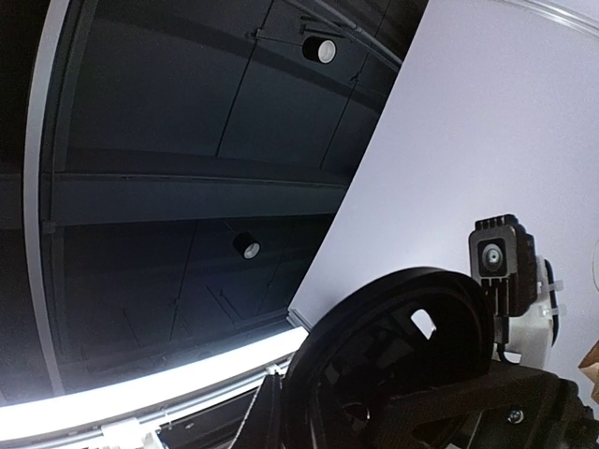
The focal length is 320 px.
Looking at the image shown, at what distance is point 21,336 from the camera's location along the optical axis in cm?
169.8

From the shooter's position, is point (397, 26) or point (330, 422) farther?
point (397, 26)

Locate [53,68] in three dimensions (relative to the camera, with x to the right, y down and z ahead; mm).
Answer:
(-984, -634, 979)

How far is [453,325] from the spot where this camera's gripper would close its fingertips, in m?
0.062

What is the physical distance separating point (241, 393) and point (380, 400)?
0.602 metres

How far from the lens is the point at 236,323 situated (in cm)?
377.8

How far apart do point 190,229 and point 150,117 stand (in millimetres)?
1083

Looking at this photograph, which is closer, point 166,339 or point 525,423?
point 525,423

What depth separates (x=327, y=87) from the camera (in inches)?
113.72

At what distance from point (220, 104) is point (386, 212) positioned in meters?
1.957

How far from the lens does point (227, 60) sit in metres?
2.148

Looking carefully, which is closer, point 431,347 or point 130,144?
point 431,347

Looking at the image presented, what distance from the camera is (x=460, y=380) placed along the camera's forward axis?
0.107 metres

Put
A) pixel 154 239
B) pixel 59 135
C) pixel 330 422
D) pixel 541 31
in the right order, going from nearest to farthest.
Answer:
pixel 330 422 < pixel 541 31 < pixel 59 135 < pixel 154 239

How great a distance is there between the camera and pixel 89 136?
1.796 metres

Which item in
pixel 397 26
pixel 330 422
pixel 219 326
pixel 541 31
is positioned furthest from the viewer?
pixel 219 326

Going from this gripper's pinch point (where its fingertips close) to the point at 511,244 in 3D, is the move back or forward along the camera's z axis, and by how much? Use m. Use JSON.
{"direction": "forward", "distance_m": 0.050}

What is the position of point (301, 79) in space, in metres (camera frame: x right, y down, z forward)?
(0.089, -1.258, 2.660)

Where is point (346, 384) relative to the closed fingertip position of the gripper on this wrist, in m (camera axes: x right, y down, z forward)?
(0.018, 0.005, 0.008)

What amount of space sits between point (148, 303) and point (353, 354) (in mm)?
3155

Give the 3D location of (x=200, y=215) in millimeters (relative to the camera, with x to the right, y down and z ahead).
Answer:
(-680, -48, 2356)

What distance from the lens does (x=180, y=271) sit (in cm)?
290.5

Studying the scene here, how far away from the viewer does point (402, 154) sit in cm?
71.7

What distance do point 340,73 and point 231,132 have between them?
1.242 meters

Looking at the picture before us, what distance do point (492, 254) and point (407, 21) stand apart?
375.5 cm

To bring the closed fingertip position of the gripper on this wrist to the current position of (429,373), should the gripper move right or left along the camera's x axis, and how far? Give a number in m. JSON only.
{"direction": "right", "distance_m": 0.053}

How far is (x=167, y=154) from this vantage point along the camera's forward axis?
2.263 m
